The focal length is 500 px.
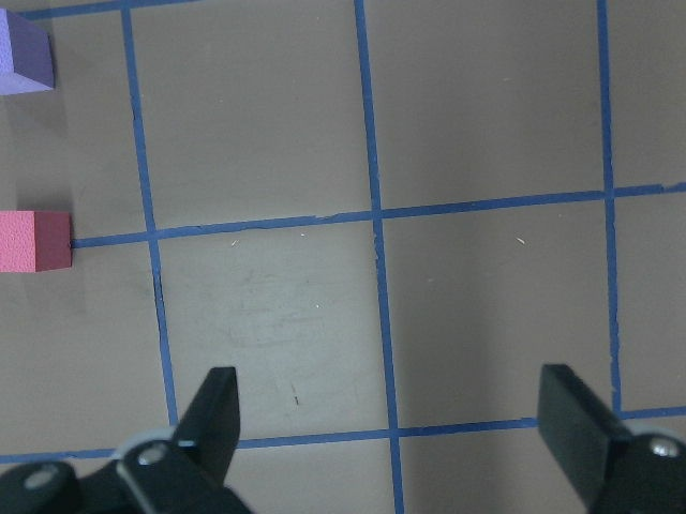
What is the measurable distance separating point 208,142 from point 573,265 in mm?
401

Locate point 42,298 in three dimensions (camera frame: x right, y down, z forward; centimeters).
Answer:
(-33.5, 4.7, 54.0)

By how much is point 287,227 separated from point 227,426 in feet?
1.32

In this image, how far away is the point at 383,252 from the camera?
0.53m

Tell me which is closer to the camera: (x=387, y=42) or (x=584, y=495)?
(x=584, y=495)

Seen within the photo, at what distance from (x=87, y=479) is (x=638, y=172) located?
55.2 centimetres

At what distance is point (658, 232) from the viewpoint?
1.693 ft

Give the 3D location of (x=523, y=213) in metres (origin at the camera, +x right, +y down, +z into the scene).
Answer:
(0.177, -0.043, 0.518)

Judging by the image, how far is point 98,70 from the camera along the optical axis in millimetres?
517

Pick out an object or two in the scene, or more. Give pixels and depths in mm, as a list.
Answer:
- purple block (23,53): 474 mm
- pink block (33,242): 475 mm

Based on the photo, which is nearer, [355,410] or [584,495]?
[584,495]

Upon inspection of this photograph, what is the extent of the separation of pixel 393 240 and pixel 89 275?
32.8 cm

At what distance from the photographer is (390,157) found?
0.52 m

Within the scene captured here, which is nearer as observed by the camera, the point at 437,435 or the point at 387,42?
the point at 387,42

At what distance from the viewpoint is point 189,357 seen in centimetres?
54.2

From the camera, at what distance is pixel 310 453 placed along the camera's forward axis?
548 mm

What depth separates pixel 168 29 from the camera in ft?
1.68

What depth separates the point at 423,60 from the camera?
0.51m
